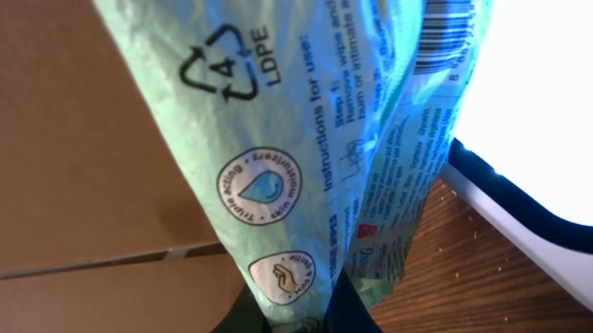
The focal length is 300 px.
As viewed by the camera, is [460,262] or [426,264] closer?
[460,262]

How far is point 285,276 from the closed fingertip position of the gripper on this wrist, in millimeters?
37

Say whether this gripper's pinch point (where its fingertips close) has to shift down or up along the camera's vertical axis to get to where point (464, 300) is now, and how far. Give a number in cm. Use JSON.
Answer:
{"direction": "down", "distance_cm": 4.0}

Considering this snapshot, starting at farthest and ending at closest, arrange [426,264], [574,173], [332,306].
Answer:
[426,264] > [574,173] > [332,306]

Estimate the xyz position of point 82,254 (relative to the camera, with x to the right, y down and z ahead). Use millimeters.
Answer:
(-362, 147, 500)

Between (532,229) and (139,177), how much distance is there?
33.3 cm

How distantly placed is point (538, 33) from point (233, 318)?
0.161 m

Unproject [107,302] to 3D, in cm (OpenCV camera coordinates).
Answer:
(-42.2, 30.1, 66.4)

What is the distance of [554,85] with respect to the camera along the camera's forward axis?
0.407 feet

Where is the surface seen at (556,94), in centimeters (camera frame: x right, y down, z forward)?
(10.7, -3.0, 12.3)

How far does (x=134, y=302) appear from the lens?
68.6 cm

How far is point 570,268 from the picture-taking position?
6.9 centimetres

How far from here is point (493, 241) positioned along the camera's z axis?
149 millimetres

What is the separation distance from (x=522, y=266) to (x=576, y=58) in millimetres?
91

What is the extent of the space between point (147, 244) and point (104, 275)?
242mm

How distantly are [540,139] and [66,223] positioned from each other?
1.561ft

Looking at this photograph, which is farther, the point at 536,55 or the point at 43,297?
the point at 43,297

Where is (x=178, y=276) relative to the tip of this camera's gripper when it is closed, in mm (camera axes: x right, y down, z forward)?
(-288, 230, 631)

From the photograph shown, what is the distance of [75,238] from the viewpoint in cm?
42.7

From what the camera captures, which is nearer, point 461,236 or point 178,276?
point 461,236

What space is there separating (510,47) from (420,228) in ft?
0.364

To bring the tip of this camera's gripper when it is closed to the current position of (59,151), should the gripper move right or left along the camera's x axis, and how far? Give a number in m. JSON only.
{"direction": "left", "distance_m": 0.198}

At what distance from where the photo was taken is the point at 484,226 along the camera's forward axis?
0.504 ft

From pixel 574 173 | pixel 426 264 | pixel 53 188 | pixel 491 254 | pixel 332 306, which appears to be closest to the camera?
pixel 332 306

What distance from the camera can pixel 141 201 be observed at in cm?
36.7

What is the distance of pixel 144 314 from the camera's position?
692 mm

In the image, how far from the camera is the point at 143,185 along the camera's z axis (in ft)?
1.095
